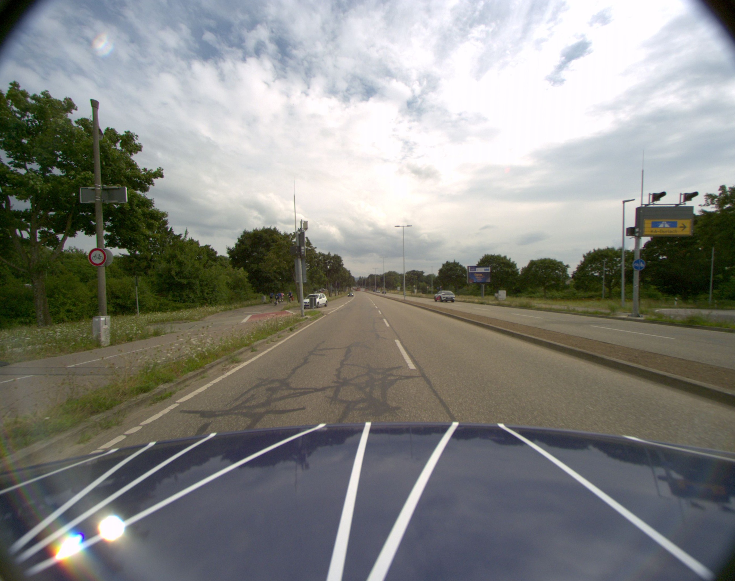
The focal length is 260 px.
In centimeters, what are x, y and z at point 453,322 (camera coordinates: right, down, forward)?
(435, 149, 1328)

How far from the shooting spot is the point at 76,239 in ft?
44.8

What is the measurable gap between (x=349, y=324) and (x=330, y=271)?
1864 inches

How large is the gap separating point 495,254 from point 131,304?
74.1 m

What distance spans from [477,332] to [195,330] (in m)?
13.4

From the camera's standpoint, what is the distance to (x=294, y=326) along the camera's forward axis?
1158cm

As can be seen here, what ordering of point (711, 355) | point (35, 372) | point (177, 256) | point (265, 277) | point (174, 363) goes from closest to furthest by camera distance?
point (174, 363) < point (35, 372) < point (711, 355) < point (177, 256) < point (265, 277)

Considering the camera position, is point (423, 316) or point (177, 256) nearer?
point (423, 316)

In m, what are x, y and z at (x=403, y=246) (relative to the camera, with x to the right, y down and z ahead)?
(4.76, -6.42, 35.30)

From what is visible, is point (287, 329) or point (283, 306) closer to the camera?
point (287, 329)

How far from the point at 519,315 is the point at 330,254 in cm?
4365

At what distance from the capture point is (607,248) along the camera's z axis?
5591 cm

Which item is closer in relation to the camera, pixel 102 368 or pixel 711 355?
pixel 102 368

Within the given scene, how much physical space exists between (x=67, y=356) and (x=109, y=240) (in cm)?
1408

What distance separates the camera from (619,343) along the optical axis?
818 cm

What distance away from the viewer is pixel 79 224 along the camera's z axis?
13608 mm

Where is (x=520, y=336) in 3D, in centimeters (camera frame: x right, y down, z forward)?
(498, 141, 848)

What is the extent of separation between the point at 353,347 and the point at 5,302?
20533 millimetres

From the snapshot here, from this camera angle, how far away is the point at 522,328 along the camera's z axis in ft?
37.0

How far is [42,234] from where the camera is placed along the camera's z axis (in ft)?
51.0

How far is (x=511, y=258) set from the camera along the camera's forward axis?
67.8 m

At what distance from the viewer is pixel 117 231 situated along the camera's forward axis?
15.6 m

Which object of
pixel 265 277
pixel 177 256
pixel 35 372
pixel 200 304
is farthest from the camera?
pixel 265 277
